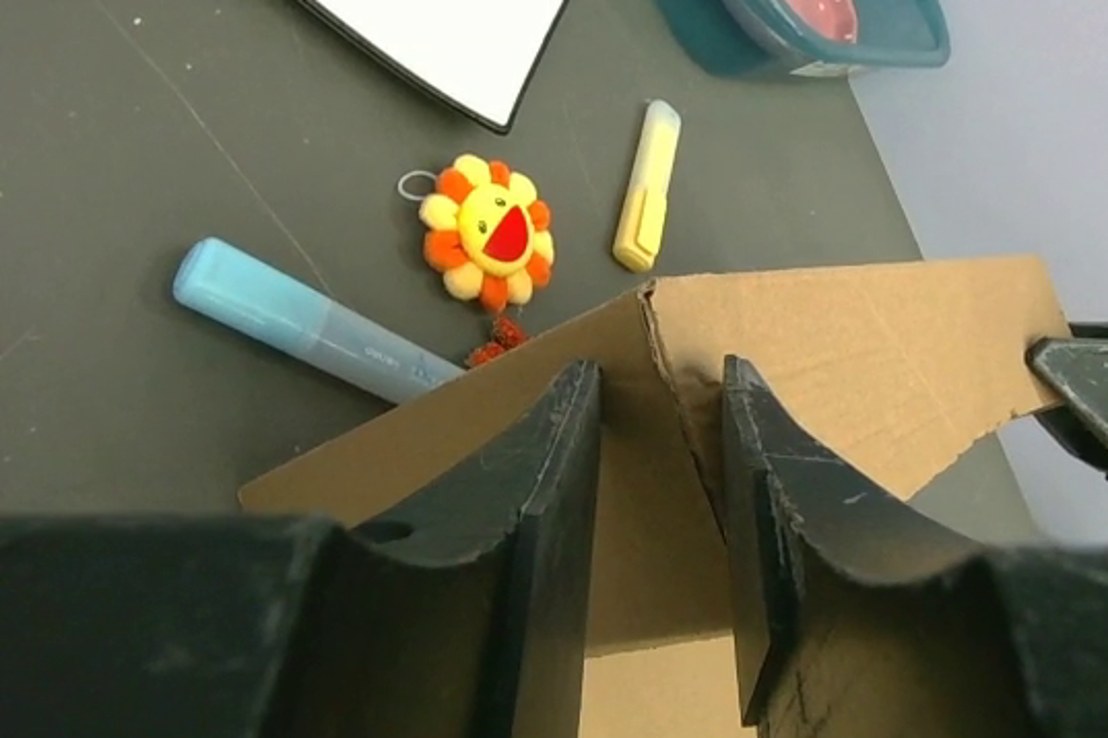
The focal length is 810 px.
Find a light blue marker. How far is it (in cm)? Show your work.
Position in the image: (221, 283)
Endpoints: (300, 360), (330, 299)
Size in pixels = √((330 − 300)² + (360 − 299)²) = 68 px
True size ≈ 2.2 cm
Distance from the camera = focal length × true size / size in pixels = 810 × 2.2 / 68 = 26.2 cm
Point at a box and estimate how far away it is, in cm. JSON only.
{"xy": [892, 357], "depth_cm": 21.0}
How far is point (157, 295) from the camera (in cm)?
25.1
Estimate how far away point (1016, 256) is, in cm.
32.2
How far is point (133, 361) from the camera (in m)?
0.240
